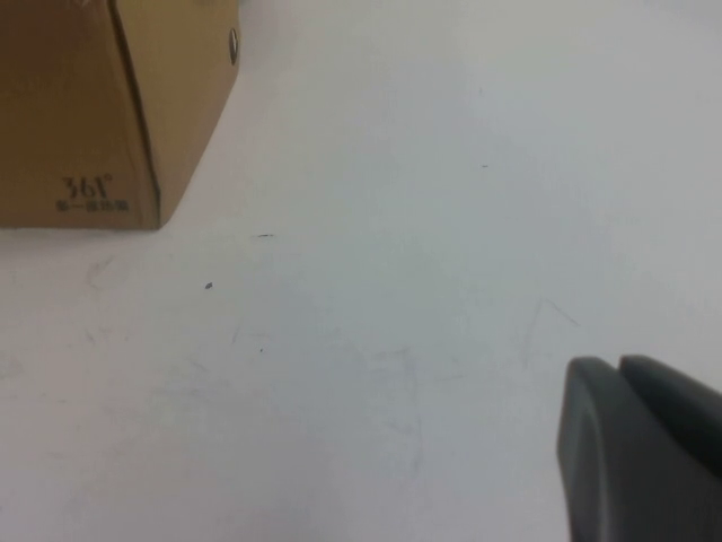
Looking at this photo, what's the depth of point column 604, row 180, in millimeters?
Roughly 397 mm

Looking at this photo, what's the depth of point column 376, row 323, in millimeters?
Roughly 314 mm

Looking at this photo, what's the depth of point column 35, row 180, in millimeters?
Roughly 349 mm

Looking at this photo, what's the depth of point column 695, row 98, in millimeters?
Roughly 467 mm

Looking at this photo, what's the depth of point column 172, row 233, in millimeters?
Roughly 370 mm

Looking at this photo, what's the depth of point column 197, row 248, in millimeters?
Roughly 359 mm

